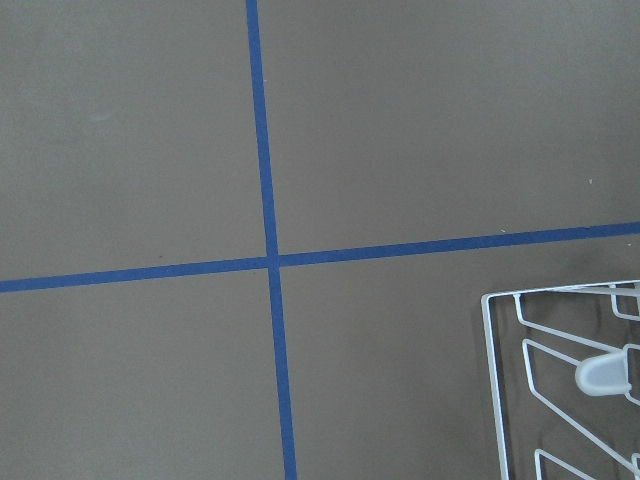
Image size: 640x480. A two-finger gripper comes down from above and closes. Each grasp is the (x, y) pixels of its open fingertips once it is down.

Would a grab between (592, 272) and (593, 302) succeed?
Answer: Yes

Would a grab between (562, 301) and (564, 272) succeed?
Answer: Yes

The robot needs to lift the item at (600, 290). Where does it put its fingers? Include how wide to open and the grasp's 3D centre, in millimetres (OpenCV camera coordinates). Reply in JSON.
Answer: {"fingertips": [[580, 262], [583, 314]], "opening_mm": 43, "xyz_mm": [218, 39, 386]}

